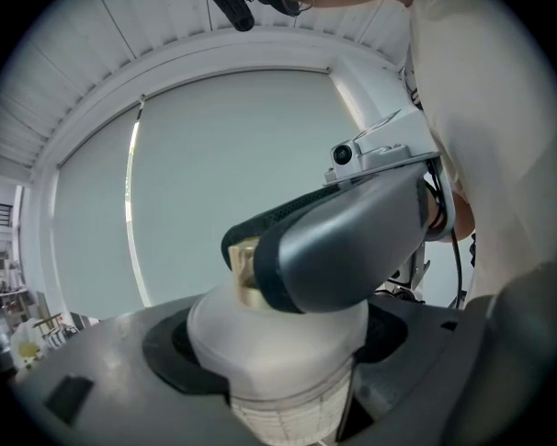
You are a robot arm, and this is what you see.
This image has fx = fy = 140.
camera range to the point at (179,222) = 27.1 in
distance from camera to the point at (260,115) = 33.3 in
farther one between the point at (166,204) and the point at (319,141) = The point at (319,141)
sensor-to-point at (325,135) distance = 36.7 in
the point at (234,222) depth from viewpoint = 29.2 in
